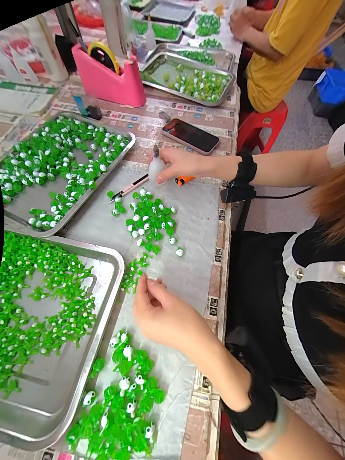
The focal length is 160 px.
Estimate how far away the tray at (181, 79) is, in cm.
57.8
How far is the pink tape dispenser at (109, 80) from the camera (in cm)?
49.5
